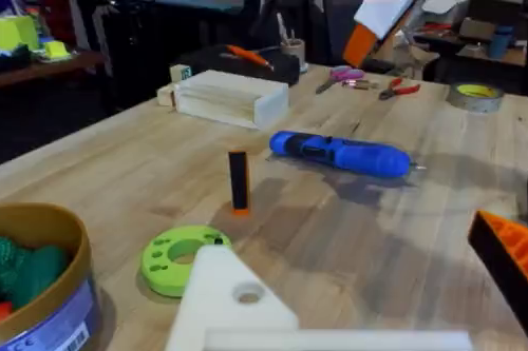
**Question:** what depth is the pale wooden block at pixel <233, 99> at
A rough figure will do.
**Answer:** 27 in

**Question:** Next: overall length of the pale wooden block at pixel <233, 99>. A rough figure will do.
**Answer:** 8 in

